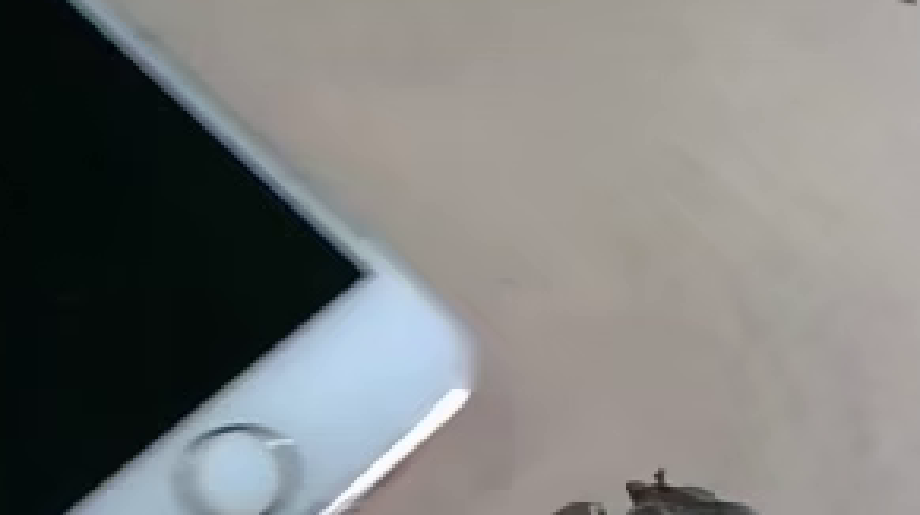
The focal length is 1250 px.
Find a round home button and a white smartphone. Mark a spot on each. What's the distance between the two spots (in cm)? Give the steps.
Round home button: at (241, 469), depth: about 12.1 cm
White smartphone: at (128, 409), depth: about 12.2 cm
Difference in the image plane: about 1.3 cm
Depth difference = 12.2 - 12.1 = 0.1 cm
Total distance = sqrt(difference in the image plane^2 + depth difference^2) = sqrt(1.3^2 + 0.1^2) = 1.3 cm
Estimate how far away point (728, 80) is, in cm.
17.0
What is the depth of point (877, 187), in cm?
16.6
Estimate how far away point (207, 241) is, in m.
0.131
